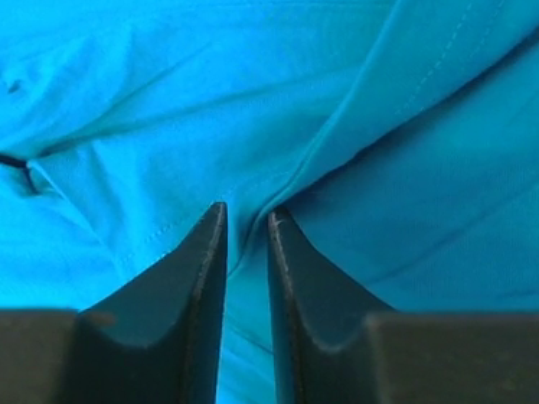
The remaining forward travel before the fingers are even with the teal cloth @ [410, 16] is 2.5 centimeters.
Measured left/right from the fingertips, the teal cloth @ [410, 16] sits 3.8 centimeters to the right.
